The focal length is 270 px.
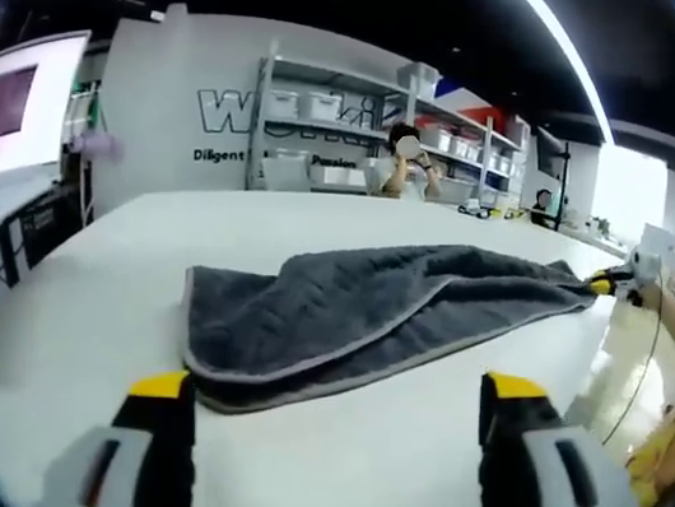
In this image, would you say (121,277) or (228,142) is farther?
(228,142)

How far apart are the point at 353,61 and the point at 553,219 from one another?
107.15 inches

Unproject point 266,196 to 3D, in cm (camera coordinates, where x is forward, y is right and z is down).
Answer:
(100.1, -27.6, -21.9)

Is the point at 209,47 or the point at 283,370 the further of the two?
the point at 209,47

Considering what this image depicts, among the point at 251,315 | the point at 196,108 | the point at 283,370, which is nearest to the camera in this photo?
the point at 283,370

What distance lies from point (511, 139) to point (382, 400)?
223.69 inches

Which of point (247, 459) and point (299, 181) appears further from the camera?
point (299, 181)

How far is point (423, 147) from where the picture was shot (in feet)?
8.97

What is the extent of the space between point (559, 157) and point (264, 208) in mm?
2251

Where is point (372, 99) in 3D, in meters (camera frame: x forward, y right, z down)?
(2.869, 0.409, -1.874)

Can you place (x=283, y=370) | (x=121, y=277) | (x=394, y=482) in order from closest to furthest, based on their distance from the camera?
(x=394, y=482), (x=283, y=370), (x=121, y=277)

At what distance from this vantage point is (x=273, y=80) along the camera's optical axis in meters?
2.27

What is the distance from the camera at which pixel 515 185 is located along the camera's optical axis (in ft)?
13.68

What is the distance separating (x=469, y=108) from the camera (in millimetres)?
3681

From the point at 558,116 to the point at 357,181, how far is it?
4.62 meters

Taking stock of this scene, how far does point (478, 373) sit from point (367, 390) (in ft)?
0.32

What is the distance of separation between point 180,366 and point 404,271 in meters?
0.24

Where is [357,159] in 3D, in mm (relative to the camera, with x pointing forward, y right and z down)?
(3078, 230, -1124)

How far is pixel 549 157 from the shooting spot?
1.49m

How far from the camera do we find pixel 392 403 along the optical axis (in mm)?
158

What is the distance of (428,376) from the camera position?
0.18 metres

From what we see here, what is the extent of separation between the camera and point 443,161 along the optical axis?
365.8cm

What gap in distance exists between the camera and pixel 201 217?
1.937ft
